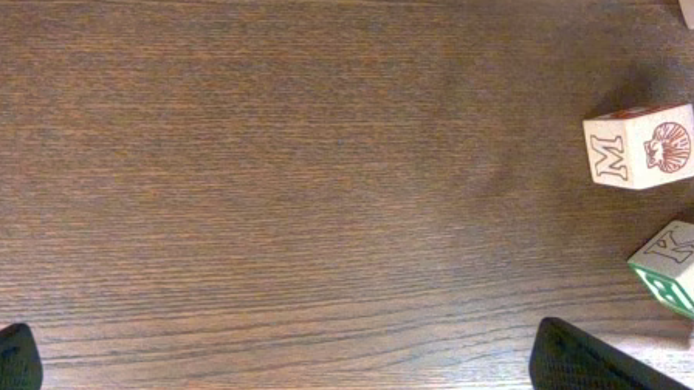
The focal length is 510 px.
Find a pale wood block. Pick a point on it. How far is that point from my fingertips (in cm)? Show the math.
Where the fingertips would meet: at (284, 349), depth ~ 9.5 cm
Pale wood block: at (640, 140), depth ~ 20.6 cm
Ahead = object depth - fingertip depth = 20.6 - 9.5 = 11.1 cm
Right of the fingertips ~ 14.6 cm
Down from the fingertips ~ -4.7 cm
Distance = sqrt(ahead**2 + right**2 + down**2) = sqrt(11.1**2 + 14.6**2 + (-4.7)**2) = 18.9 cm
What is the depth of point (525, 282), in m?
0.239
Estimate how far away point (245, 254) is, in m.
0.229
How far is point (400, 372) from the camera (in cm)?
23.8
